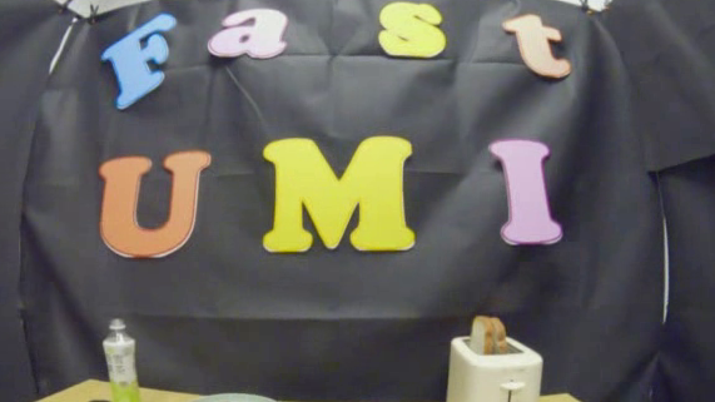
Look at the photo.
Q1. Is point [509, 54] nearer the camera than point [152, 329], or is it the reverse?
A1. Point [152, 329].

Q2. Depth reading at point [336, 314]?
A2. ~84.4 centimetres.

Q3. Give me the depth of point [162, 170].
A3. ~92.2 centimetres.

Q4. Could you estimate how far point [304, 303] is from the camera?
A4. ~84.9 centimetres.

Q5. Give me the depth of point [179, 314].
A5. ~82.5 centimetres.

